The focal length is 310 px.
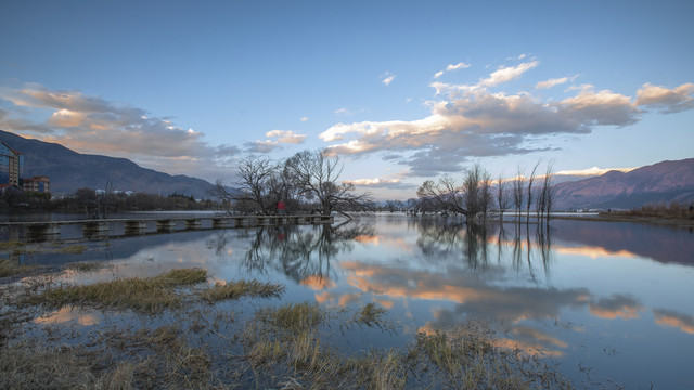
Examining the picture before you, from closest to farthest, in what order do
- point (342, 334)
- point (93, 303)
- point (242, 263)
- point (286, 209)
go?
point (342, 334)
point (93, 303)
point (242, 263)
point (286, 209)

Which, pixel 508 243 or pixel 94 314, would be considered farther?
pixel 508 243

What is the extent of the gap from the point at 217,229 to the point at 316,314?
1012 inches

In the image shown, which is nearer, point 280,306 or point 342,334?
point 342,334

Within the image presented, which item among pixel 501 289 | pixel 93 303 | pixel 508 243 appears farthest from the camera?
pixel 508 243

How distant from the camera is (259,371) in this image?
3666 millimetres

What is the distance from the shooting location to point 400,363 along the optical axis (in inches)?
151

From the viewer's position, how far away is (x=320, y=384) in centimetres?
332

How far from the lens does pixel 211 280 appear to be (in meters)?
8.45

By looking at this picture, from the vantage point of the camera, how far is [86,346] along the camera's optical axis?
13.7 feet

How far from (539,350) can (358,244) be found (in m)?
13.0

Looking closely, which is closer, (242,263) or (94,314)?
(94,314)

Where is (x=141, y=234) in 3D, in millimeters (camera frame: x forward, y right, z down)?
(22312, -14563, 2805)

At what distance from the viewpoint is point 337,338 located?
4.72 metres

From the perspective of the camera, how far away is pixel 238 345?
14.2 ft

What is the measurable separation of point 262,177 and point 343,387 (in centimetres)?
3897

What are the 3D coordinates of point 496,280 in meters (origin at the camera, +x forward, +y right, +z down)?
(8.78, 4.16, 2.37)

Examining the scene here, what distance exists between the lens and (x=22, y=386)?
3.05 metres

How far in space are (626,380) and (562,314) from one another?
7.98 ft

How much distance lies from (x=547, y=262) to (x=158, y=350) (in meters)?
12.4

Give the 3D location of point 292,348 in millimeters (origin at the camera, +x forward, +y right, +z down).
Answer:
(4207, -732, 2050)

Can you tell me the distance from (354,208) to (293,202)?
30.6ft

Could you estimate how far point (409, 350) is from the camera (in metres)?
4.18
